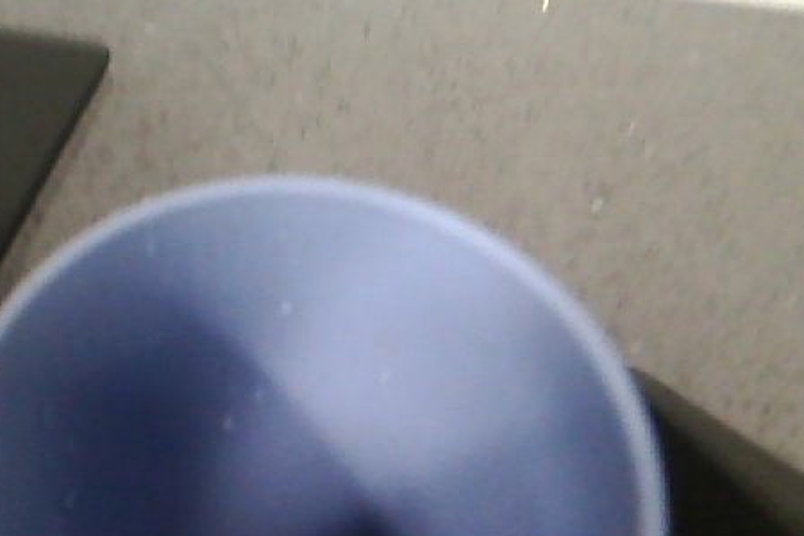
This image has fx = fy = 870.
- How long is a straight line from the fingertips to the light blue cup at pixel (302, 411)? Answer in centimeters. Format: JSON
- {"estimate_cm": 0.4}
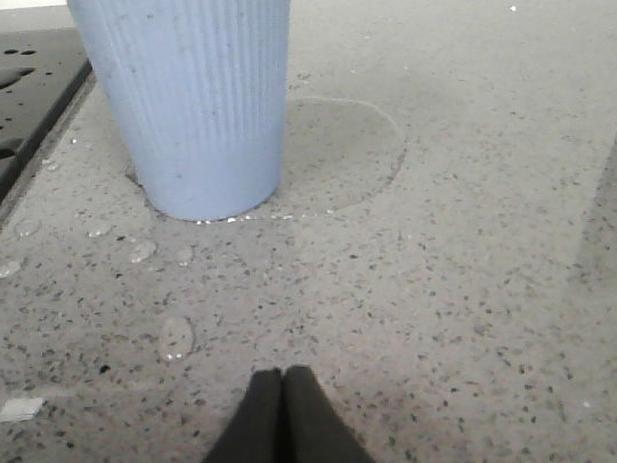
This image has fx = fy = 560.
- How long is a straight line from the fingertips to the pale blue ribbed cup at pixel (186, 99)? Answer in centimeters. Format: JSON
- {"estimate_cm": 10.8}
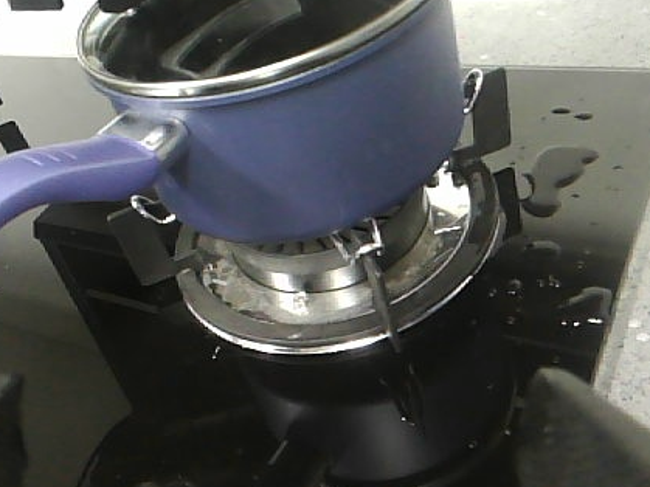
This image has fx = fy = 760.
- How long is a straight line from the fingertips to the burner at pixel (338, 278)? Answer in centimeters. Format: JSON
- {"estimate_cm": 23.8}
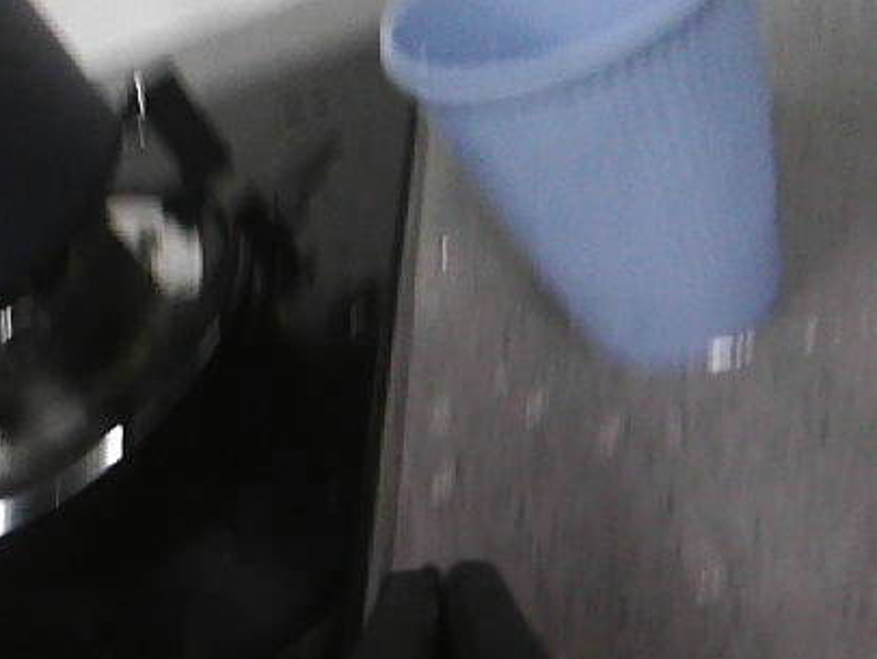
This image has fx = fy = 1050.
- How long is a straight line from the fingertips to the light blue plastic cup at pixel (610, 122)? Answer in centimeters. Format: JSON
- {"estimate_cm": 12.3}
